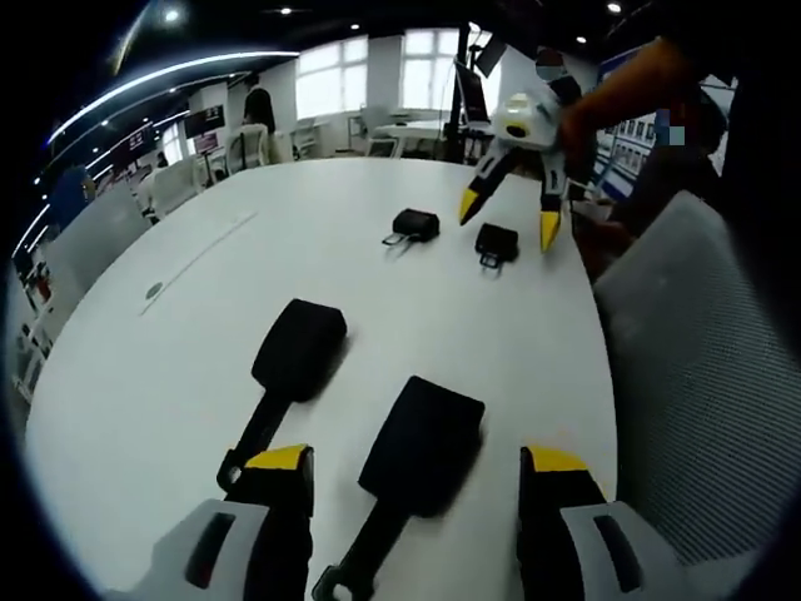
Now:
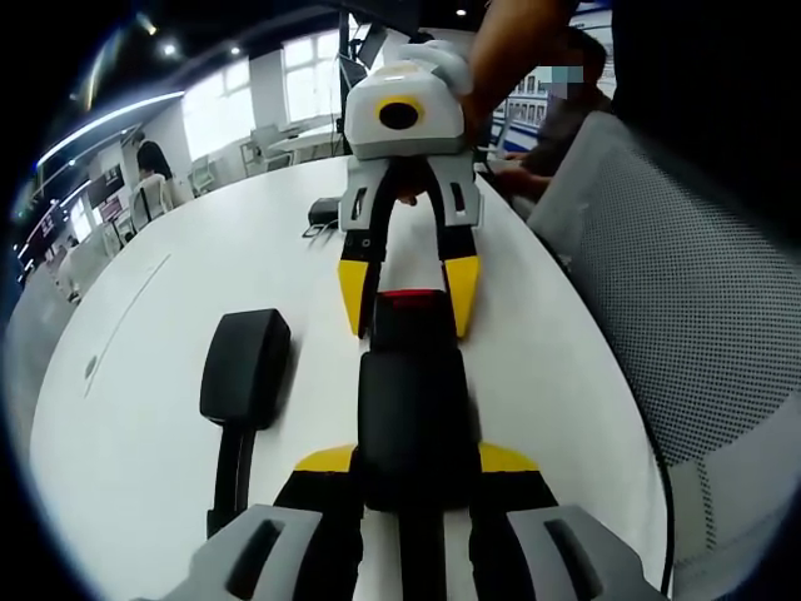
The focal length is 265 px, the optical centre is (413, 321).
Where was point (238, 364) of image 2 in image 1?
[295, 347]
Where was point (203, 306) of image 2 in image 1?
[279, 275]
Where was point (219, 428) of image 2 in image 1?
[262, 389]
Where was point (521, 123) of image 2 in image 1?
[623, 167]
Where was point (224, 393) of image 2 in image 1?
[276, 365]
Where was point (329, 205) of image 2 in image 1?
[414, 219]
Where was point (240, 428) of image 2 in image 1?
[281, 396]
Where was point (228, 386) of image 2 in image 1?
[281, 361]
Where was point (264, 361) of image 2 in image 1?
[317, 351]
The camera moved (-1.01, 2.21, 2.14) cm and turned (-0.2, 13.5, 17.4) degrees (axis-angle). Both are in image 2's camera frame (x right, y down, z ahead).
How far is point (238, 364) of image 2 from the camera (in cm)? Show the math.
Match in image 1: (295, 347)
Lens distortion: too large to triangulate
Depth by eye ≈ 12.6 cm
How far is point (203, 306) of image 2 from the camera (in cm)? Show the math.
Match in image 1: (279, 275)
Lens distortion: too large to triangulate
Depth by eye ≈ 20.5 cm
